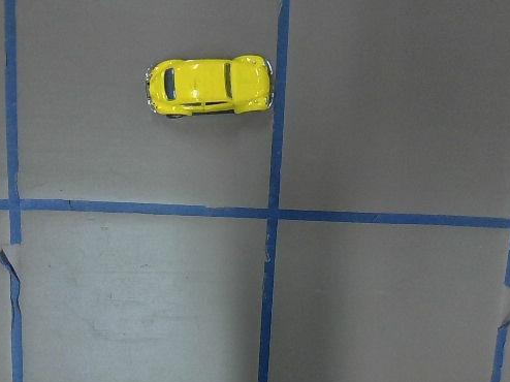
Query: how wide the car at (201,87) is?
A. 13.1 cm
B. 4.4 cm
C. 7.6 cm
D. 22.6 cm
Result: B
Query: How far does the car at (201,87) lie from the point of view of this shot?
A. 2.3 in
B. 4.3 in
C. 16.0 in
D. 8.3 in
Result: C
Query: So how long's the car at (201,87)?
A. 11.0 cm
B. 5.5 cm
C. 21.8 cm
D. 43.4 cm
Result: A
